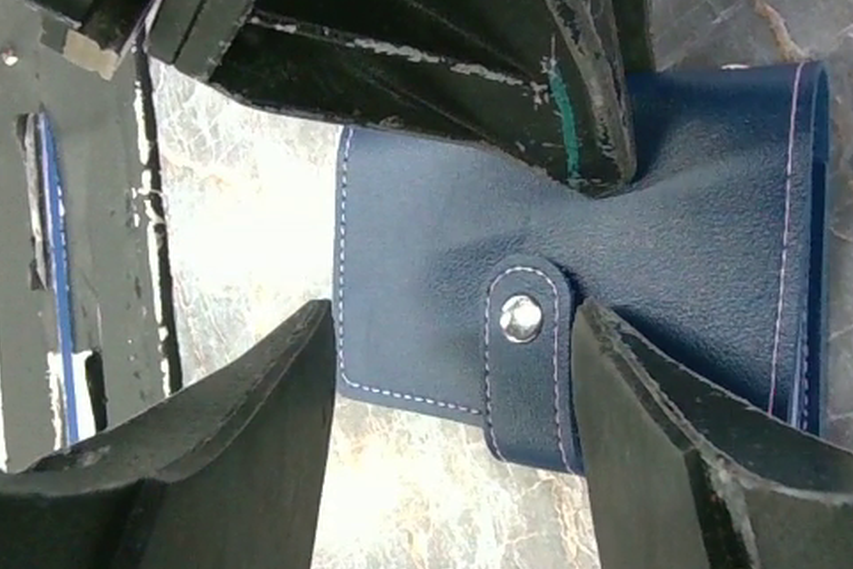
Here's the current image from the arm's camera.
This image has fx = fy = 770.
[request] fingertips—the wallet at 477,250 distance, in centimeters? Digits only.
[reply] 2.0
